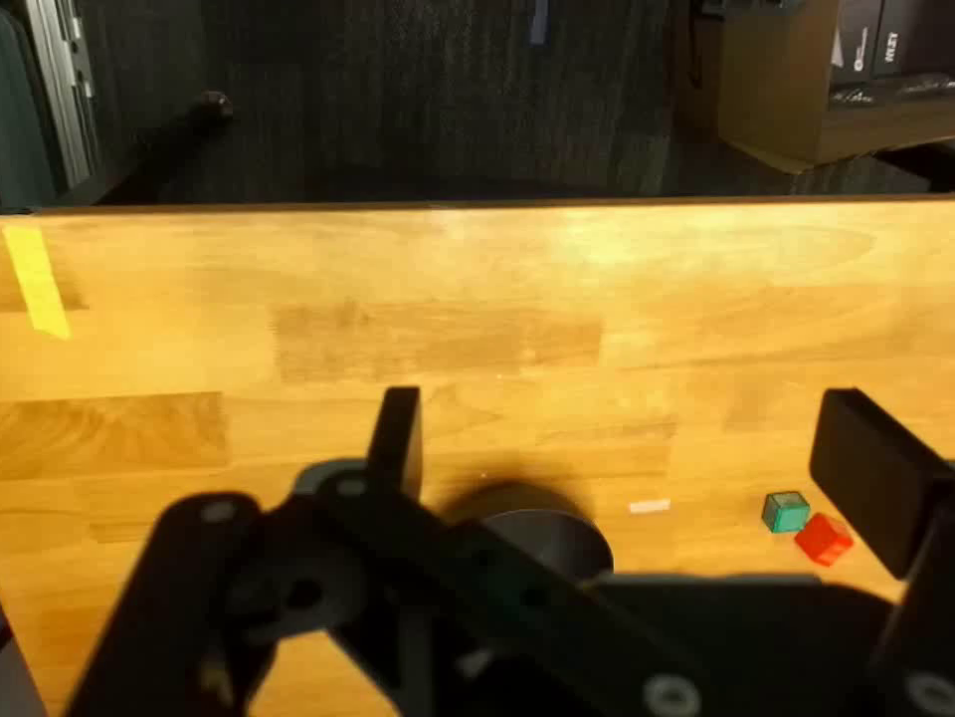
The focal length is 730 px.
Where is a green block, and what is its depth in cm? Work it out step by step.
Position in the image: (786, 513)
Edges: (762, 512), (811, 512)
Size in pixels = 811 − 762 = 49 px
Real size ≈ 4.7 cm
Depth = focal length × real size / size in pixels = 730 × 4.7 / 49 = 70.0 cm
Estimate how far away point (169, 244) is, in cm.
52.1
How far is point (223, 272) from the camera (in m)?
0.537
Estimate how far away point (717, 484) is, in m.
0.690
